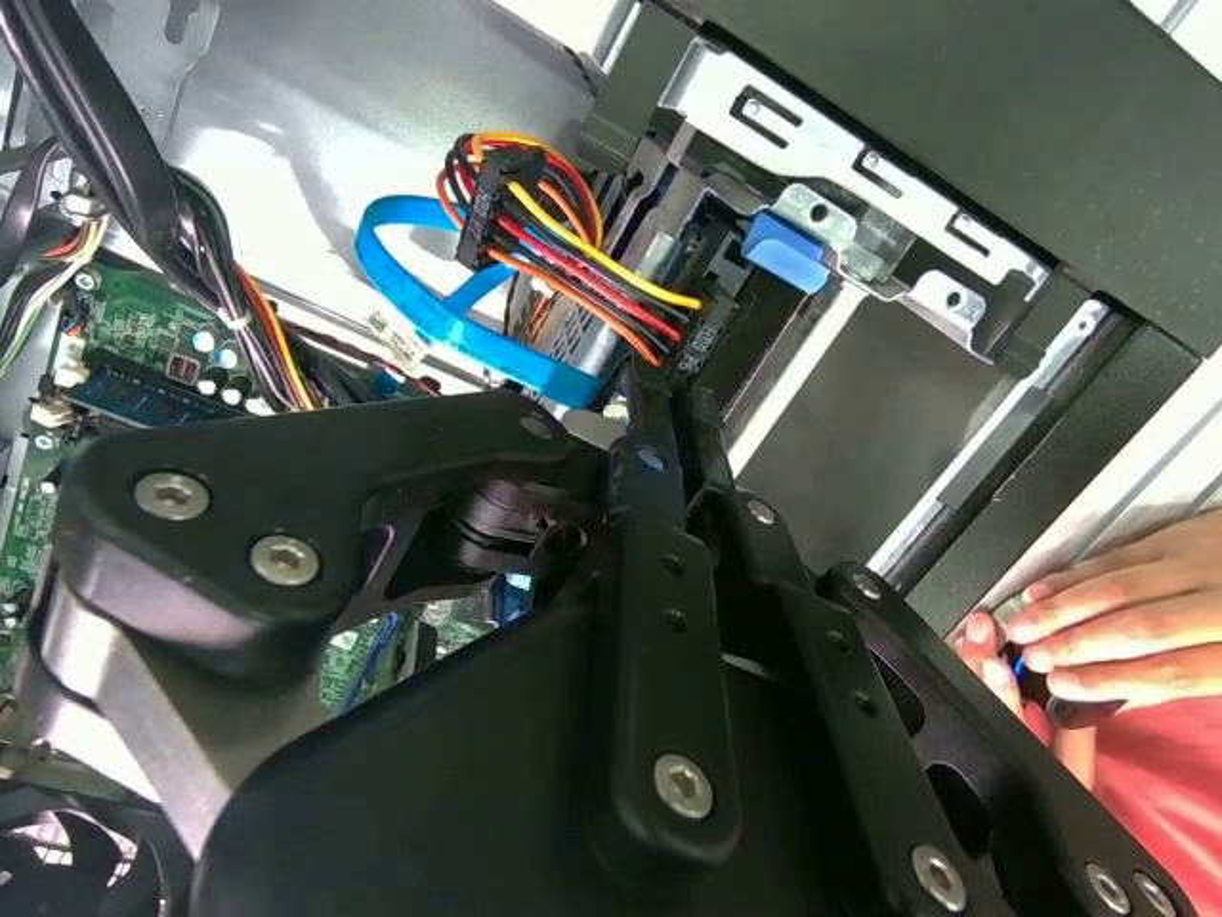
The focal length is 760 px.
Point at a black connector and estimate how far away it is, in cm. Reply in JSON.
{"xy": [516, 163], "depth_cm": 14.5}
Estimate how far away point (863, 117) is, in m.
0.122
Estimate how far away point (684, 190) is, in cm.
16.1
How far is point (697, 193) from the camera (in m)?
0.154
